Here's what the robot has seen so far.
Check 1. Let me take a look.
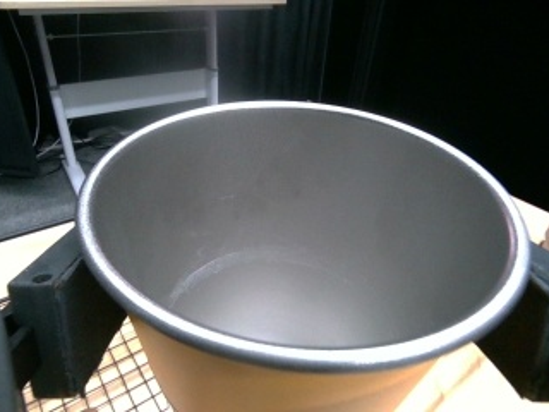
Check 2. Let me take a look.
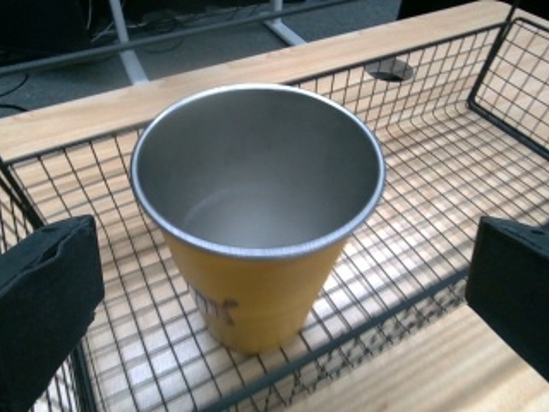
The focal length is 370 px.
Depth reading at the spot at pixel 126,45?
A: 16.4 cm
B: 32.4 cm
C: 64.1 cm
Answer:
A
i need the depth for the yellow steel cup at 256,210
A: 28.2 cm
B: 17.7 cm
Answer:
B
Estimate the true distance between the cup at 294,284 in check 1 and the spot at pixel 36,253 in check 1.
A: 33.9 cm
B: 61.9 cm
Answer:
A
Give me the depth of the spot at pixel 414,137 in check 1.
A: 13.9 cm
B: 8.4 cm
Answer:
B
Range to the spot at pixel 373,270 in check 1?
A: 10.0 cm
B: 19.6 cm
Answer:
A
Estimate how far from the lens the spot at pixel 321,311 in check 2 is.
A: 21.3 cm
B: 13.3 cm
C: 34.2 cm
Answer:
A
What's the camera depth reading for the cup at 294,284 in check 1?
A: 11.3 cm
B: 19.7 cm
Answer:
A
